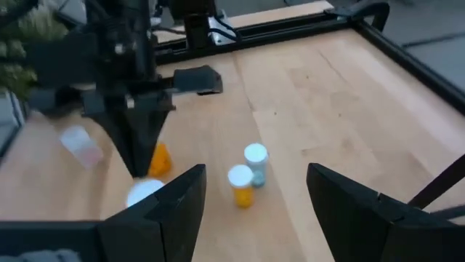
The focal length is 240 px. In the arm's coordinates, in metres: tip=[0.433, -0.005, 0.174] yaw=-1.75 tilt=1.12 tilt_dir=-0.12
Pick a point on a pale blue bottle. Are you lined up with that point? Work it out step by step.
Pale blue bottle: pixel (256, 164)
Spot straight below the gripper: below the image
Error right in the image: about -0.001 m
Error up in the image: about 0.094 m
Image right, in the arm's axes = (cos(yaw), sin(yaw)) = (cos(-1.75), sin(-1.75)) = (-0.178, -0.984)
Image up, in the arm's axes = (-sin(yaw), cos(yaw)) = (0.984, -0.178)
Move = error right * image right + error up * image up = -0.001 * (-0.178, -0.984) + 0.094 * (0.984, -0.178) = (0.093, -0.016) m
New position = tip + move = (0.433, -0.005) + (0.093, -0.016) = (0.526, -0.021) m
Length of the move = sqrt(0.093^2 + (-0.016)^2) = 0.094 m
Lined up (within 0.02 m)? 0.094 >= 0.02, so no
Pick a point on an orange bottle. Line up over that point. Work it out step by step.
Orange bottle: pixel (241, 185)
Spot straight below the gripper: below the image
Error right in the image: about -0.017 m
Error up in the image: about 0.067 m
Image right, in the arm's axes = (cos(yaw), sin(yaw)) = (cos(-1.75), sin(-1.75)) = (-0.178, -0.984)
Image up, in the arm's axes = (-sin(yaw), cos(yaw)) = (0.984, -0.178)
Move = error right * image right + error up * image up = -0.017 * (-0.178, -0.984) + 0.067 * (0.984, -0.178) = (0.069, 0.005) m
New position = tip + move = (0.433, -0.005) + (0.069, 0.005) = (0.502, 0.000) m
Length of the move = sqrt(0.069^2 + 0.005^2) = 0.069 m
Lined up to begin with (within 0.02 m)? 0.069 >= 0.02, so no
